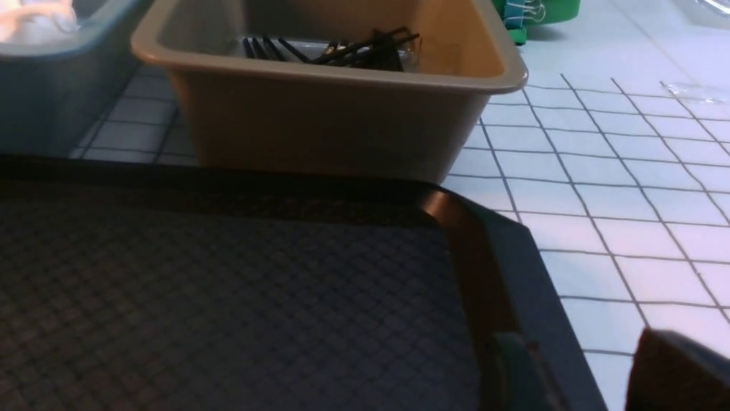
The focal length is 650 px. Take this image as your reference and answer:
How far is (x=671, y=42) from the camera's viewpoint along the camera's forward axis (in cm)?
71.4

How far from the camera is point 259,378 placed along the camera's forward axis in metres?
0.29

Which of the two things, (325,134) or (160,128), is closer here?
(325,134)

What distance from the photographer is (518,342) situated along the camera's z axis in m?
0.10

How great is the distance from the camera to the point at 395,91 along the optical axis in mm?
369

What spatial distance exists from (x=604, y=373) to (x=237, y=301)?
18.4 cm

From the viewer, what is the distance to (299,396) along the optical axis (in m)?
0.28

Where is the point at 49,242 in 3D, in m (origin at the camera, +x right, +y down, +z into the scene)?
(-0.170, 0.020, 0.350)

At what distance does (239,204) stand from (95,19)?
14.1 centimetres

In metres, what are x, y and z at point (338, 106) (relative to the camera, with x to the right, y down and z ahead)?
(-0.016, -0.057, 0.379)

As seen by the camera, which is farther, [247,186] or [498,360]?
[247,186]

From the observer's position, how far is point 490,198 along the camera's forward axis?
43.9cm

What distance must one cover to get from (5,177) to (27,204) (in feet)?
0.11

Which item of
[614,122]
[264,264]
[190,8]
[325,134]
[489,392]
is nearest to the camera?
[489,392]

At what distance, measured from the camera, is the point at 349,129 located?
396 millimetres

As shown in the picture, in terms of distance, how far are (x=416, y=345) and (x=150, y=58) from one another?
0.683ft

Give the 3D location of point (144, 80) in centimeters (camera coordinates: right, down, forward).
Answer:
(-17.9, -10.1, 52.8)

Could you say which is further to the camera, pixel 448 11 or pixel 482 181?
pixel 448 11

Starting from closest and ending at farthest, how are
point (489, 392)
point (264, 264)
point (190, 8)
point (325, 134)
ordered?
point (489, 392) < point (264, 264) < point (325, 134) < point (190, 8)

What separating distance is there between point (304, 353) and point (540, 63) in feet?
1.44

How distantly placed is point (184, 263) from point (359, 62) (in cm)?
28.8

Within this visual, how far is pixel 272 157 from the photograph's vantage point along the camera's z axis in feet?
1.37

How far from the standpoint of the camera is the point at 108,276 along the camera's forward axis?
1.090ft
